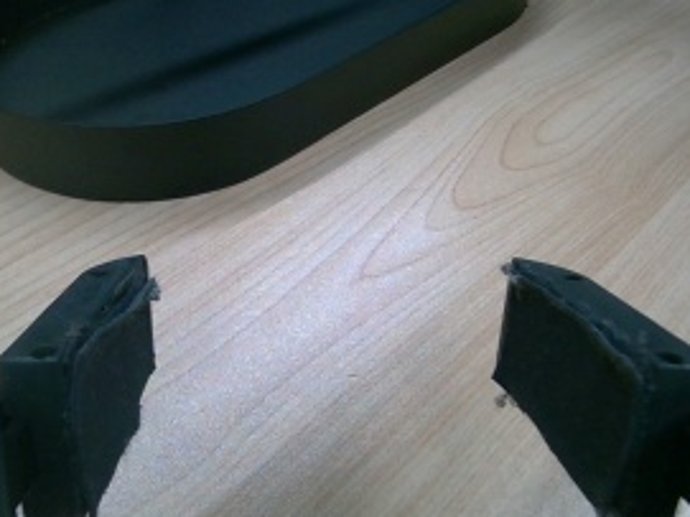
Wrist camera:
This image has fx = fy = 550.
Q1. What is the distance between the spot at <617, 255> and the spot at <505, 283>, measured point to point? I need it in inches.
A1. approx. 1.5 inches

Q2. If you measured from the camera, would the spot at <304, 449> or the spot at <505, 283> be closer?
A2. the spot at <304, 449>

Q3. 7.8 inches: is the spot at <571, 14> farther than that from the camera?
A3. yep

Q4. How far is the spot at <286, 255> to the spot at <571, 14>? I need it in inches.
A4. approx. 8.4 inches

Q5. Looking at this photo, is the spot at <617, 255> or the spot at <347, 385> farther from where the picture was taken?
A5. the spot at <617, 255>

